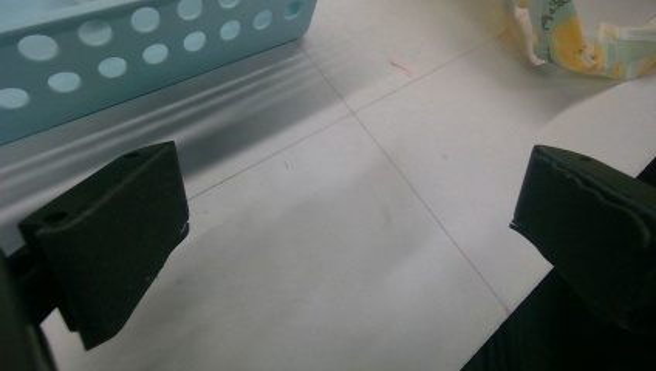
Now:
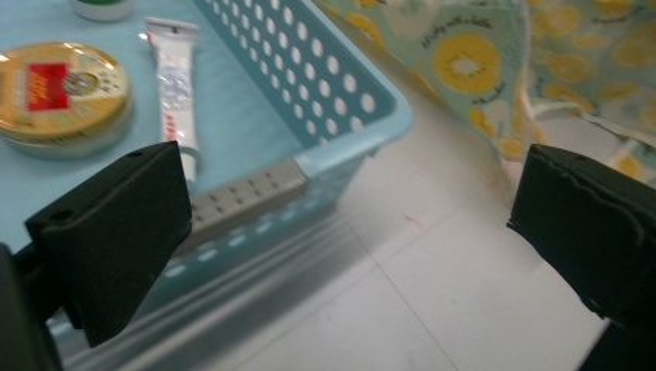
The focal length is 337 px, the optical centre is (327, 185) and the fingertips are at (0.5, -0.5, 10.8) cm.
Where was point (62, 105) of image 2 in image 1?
out of view
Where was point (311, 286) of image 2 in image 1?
[265, 130]
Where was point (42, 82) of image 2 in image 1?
out of view
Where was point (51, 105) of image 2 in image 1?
out of view
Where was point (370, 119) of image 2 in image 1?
out of view
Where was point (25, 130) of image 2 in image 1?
out of view
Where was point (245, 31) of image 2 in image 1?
out of view
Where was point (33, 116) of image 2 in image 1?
out of view
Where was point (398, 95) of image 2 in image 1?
out of view
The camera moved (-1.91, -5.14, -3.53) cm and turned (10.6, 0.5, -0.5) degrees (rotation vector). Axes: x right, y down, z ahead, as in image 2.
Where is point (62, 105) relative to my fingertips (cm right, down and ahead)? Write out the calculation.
In image 1: out of view, so can't triangulate
Estimated depth ≈ 17.4 cm
Right of the camera ≈ -13.9 cm
Down from the camera ≈ -4.2 cm
Offset = (right, down, depth) - fingertips = (-13.9, -4.2, 17.4) - (0.5, -0.5, 10.8) = (-14.4, -3.7, 6.6) cm
Between the fingers? no
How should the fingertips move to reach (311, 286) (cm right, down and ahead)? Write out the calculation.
In image 1: (265, 130)
Lens distortion: small
Without the rotation = (265, 130) rotated by (-10.6, -0.5, 0.5) degrees = (263, 192)
Disparity in y = 192 - 286 = -94 px
Pixels from centre = 192 - 185 = 7 px
Depth = (focal length * move down - pixels from centre * move ahead) / disparity = (337 * (-5.14) - 7 * (-3.53)) / (-94) = (-1732.18 - (-24.71)) / (-94) = -1707.47 / (-94) = 18.2 cm
Right of the camera = (x - centre x) * depth / focal length = (311 - 327) * 18.2 / 337 = -0.9 cm
Down from the camera = (y - centre y) * depth / focal length = (286 - 185) * 18.2 / 337 = 5.5 cm
Offset = (right, down, depth) - fingertips = (-0.9, 5.5, 18.2) - (0.5, -0.5, 10.8) = (-1.4, 6.0, 7.4) cm
Between the fingers? no
